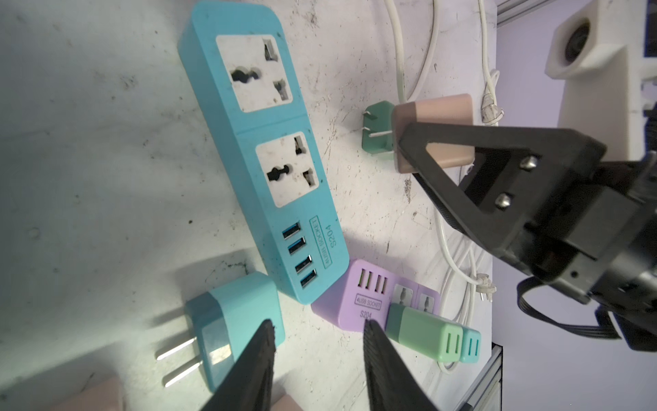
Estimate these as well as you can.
How far is the blue power strip at (263, 153) from me, looking through this camera?
Answer: The depth is 4.9 inches.
I need to know if the blue plug at (239, 320) is closer than 2 inches to the camera. (Y/N)
Answer: N
Estimate depth: the surface at (157, 18).
Answer: The camera is 4.6 inches from the surface at (157, 18).
What is the distance between the blue power strip at (263, 153) and the blue plug at (239, 320), measured point to point?
Answer: Best guess: 3.3 inches.
Give me the depth of the surface at (544, 211).
Answer: Roughly 4.5 inches.
Say the depth of the surface at (284, 26).
Answer: Estimated at 6.5 inches.
Please compute the straight-line distance between the surface at (128, 195) and the surface at (347, 190).
Answer: Straight line: 6.0 inches.
I'm trying to tell which is farther from the camera, the surface at (311, 374) or the surface at (128, 195).
Answer: The surface at (311, 374) lies farther out.
